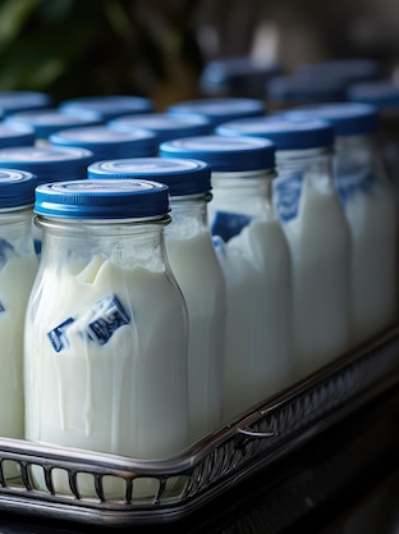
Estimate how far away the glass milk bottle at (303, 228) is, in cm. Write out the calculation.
Edges: (265, 116), (341, 354)
Actual size ~ 11.1 cm
Apparent size = sqrt((341 - 265)**2 + (354 - 116)**2) = 250 px
Focal length ~ 2270 px
Depth = focal length * actual size / apparent size = 2270 * 11.1 / 250 = 100.8 cm
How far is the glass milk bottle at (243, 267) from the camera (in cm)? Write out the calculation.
Edges: (211, 135), (274, 394)
Actual size ~ 11.2 cm
Apparent size = sqrt((274 - 211)**2 + (394 - 135)**2) = 267 px
Depth = focal length * actual size / apparent size = 2270 * 11.2 / 267 = 95.2 cm
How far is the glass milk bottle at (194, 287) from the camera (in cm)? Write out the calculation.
Edges: (106, 160), (212, 433)
Actual size ~ 11.7 cm
Apparent size = sqrt((212 - 106)**2 + (433 - 160)**2) = 293 px
Depth = focal length * actual size / apparent size = 2270 * 11.7 / 293 = 90.6 cm
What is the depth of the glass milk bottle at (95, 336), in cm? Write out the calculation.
Edges: (105, 178), (105, 453)
Actual size ~ 10.4 cm
Apparent size = 453 - 178 = 275 px
Depth = focal length * actual size / apparent size = 2270 * 10.4 / 275 = 85.8 cm
